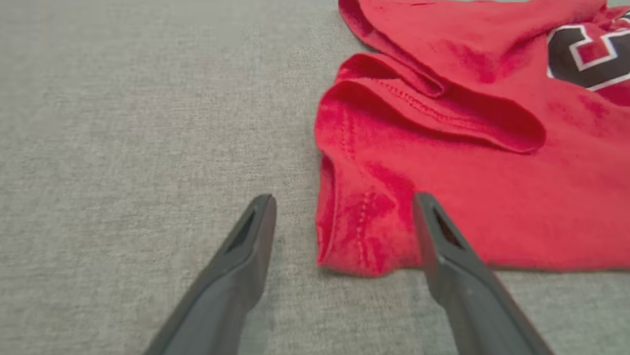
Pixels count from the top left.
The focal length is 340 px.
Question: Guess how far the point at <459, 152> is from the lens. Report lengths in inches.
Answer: 5.4 inches, roughly.

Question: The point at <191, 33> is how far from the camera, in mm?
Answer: 215 millimetres or so.

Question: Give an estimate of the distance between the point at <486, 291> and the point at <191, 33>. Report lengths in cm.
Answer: About 21.5 centimetres, straight-line.

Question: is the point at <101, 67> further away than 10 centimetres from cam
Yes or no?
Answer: yes

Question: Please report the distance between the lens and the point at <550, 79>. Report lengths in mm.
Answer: It's 167 millimetres away.

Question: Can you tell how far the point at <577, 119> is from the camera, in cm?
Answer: About 15.1 centimetres.

